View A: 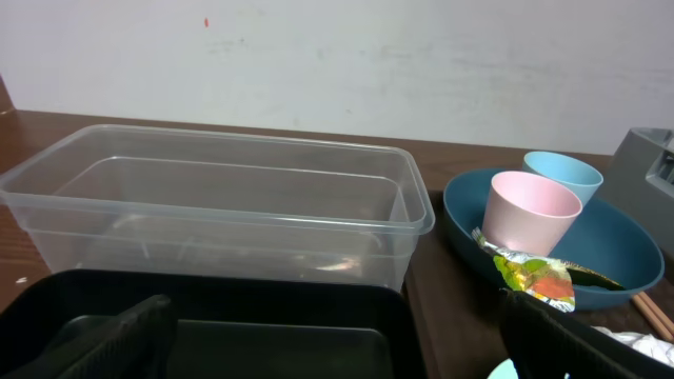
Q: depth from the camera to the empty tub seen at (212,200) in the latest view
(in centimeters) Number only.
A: 38.1
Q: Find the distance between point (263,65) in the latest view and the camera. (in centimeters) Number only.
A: 55.3
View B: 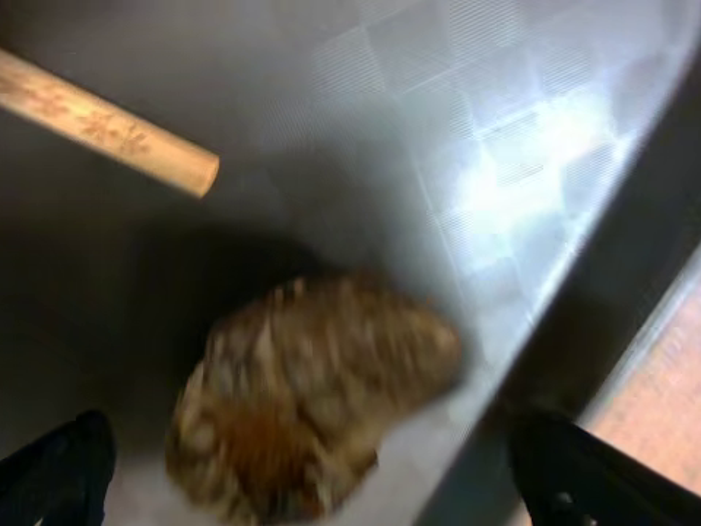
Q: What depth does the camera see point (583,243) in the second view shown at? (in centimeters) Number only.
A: 10.2
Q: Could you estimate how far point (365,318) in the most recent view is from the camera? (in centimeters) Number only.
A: 7.5
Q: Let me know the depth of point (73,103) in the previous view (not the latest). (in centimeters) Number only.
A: 58.9
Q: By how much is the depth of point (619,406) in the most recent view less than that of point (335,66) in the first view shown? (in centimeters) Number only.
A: 42.6
